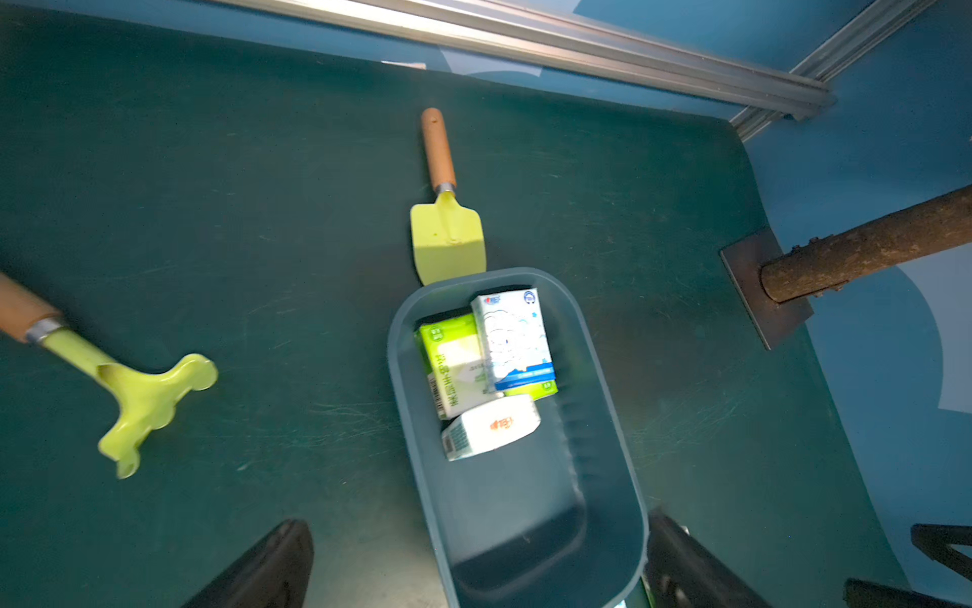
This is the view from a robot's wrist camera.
the yellow-green toy trowel at column 446, row 236 lateral position vs fingertips (cm): left: 3
lateral correction for the matching toy rake at column 142, row 389: left
lens-to-matching toy rake at column 142, row 389 distance (cm): 21
Aim at the yellow-green toy trowel at column 446, row 236 image vertical direction: up
forward gap from the fingertips along the approach axis to the yellow-green toy trowel at column 446, row 236 (cm): 25
